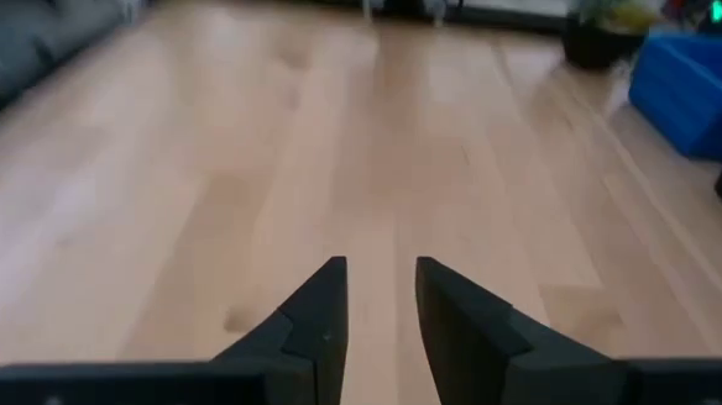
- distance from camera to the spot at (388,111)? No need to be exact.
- Somewhere near 40 cm.
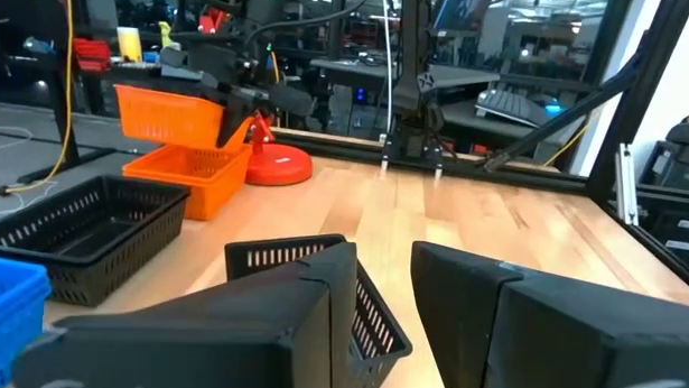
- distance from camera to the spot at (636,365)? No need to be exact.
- Somewhere near 4 cm.
